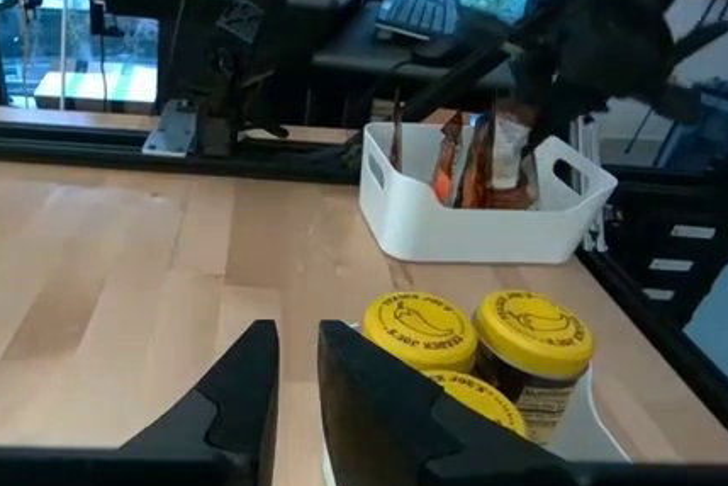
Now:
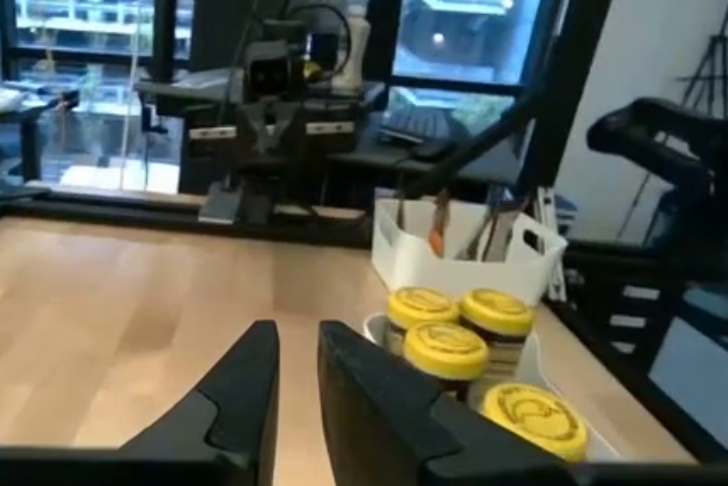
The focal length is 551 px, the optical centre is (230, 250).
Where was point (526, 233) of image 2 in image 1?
[558, 163]
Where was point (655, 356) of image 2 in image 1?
[699, 302]
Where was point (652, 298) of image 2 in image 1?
[705, 237]
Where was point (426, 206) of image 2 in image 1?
[431, 134]
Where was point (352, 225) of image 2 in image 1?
[336, 152]
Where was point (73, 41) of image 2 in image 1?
out of view
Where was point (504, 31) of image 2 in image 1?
out of view
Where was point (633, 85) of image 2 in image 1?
out of view
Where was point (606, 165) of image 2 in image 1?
hidden
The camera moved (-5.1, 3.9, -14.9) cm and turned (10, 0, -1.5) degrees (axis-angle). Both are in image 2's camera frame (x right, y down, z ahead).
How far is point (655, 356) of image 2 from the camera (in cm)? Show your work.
Same point in image 1: (699, 302)
Lens distortion: small
Without the rotation = (699, 302) rotated by (-10, 0, 1.5) degrees = (712, 415)
Shift in y = 415 − 356 = 59 px
Pixels from centre = 415 − 250 = 165 px
Depth = (focal length × move down − pixels from centre × move ahead) ÷ shift = (551 × 3.9 − 165 × (-14.9)) ÷ 59 = (2148.9 − (-2458.5)) ÷ 59 = 4607.4 ÷ 59 = 78.1 cm
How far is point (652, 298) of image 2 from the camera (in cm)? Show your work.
Same point in image 1: (705, 237)
Lens distortion: small
Without the rotation = (705, 237) rotated by (-10, 0, 1.5) degrees = (710, 347)
Shift in x = 710 − 652 = 58 px
Pixels from centre = 710 − 230 = 480 px
Depth = (focal length × move right − pixels from centre × move ahead) ÷ shift = (551 × (-5.1) − 480 × (-14.9)) ÷ 58 = (-2810.1 − (-7152)) ÷ 58 = 4341.9 ÷ 58 = 74.9 cm
